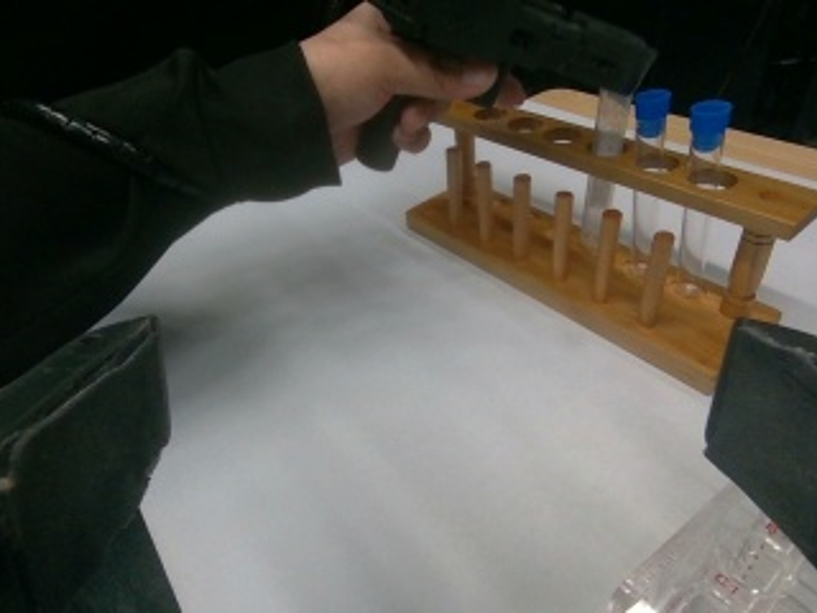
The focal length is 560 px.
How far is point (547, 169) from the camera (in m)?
0.490
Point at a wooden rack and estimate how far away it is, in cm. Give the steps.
Position in the image: (517, 238)
Opposite edges: (447, 172), (757, 290)
Size in pixels = sqrt((757 - 447)**2 + (290 - 172)**2) = 332 px
Physical size ~ 19.3 cm
Depth = focal length * physical size / size in pixels = 560 * 19.3 / 332 = 32.6 cm
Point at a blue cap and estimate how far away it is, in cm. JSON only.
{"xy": [708, 113], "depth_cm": 25.3}
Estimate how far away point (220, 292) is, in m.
0.405
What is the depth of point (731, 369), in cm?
8.2
